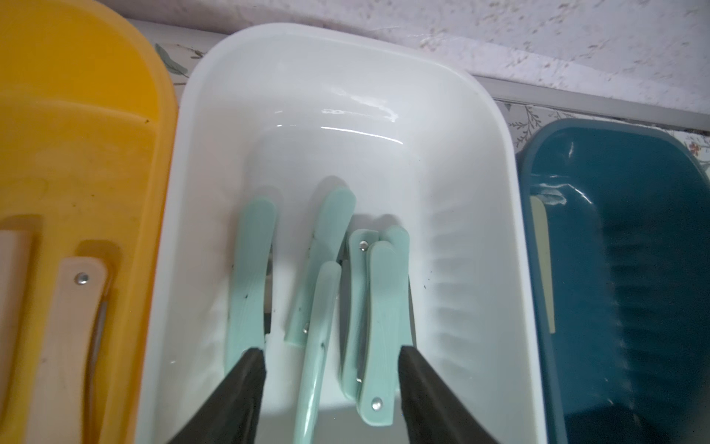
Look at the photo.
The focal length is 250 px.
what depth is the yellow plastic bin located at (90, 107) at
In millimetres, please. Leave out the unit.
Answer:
142
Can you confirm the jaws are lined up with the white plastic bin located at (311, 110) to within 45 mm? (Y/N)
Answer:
N
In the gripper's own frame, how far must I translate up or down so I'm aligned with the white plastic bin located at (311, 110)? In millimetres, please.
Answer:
up 76
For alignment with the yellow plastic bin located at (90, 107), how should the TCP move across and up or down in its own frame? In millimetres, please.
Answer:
left 141 and up 78
